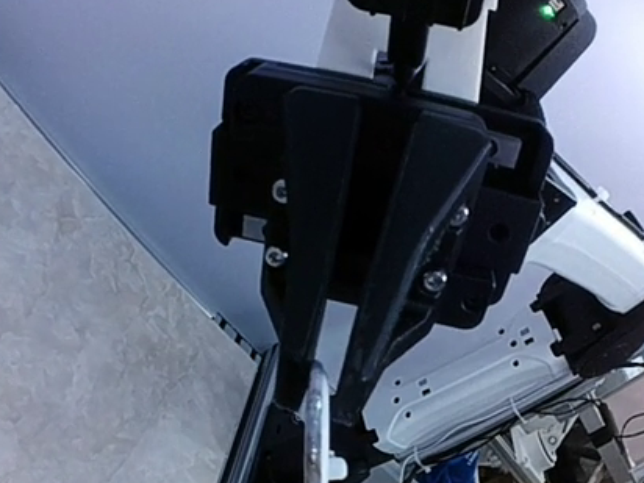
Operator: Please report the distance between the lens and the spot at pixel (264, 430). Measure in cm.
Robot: 59.6 cm
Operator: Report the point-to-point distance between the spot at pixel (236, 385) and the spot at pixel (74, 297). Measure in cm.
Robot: 22.2 cm
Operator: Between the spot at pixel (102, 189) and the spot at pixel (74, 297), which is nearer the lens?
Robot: the spot at pixel (74, 297)
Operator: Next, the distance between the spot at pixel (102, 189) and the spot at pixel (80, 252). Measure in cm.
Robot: 11.8 cm
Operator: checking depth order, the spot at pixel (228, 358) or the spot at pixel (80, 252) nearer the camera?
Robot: the spot at pixel (80, 252)
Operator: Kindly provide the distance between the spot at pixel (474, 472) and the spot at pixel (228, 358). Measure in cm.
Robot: 51.3 cm
